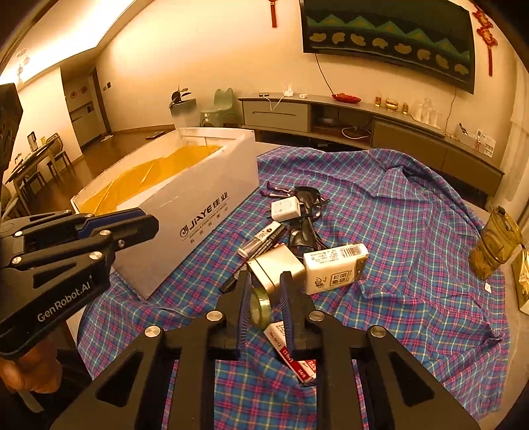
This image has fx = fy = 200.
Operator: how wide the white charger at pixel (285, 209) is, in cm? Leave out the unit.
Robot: 5
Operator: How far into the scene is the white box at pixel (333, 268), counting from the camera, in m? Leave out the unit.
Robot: 0.21
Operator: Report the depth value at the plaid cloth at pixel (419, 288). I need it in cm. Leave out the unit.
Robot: 21
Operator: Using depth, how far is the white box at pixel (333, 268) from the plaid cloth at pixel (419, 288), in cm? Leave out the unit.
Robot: 15
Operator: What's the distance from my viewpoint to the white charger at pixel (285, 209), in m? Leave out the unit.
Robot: 0.32
